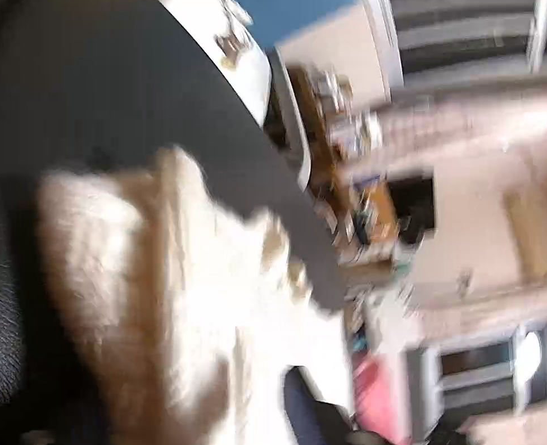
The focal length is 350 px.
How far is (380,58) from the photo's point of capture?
1548 millimetres

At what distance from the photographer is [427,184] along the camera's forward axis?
2589 mm

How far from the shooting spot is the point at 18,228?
3.30 inches

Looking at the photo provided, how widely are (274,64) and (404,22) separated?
2.890 ft

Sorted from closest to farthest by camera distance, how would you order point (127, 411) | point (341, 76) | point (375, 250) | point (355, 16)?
point (127, 411) < point (355, 16) < point (341, 76) < point (375, 250)

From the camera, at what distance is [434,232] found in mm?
3061

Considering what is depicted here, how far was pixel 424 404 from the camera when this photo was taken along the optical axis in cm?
262.8

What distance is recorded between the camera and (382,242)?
238.9cm

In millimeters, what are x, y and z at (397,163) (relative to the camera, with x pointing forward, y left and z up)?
(1877, -711, 345)

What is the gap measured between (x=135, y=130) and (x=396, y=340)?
3.104 m

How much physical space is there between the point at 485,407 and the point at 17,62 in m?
3.639

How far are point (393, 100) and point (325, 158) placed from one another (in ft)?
2.607

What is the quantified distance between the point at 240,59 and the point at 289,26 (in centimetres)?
33.7

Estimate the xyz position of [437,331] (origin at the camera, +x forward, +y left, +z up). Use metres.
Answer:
(2.831, -1.548, -0.913)

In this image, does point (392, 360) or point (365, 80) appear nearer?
point (365, 80)

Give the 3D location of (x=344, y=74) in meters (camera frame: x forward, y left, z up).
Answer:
(1.582, -0.376, 0.729)

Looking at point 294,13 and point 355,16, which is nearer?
point 294,13

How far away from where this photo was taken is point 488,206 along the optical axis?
295.6 centimetres

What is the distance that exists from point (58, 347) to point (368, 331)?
3021mm

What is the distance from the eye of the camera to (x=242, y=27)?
2.420 feet

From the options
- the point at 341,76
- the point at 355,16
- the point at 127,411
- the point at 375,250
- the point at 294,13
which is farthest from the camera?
the point at 375,250

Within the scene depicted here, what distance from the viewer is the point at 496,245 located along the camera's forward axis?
287.8 centimetres

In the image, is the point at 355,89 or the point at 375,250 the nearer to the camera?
the point at 355,89
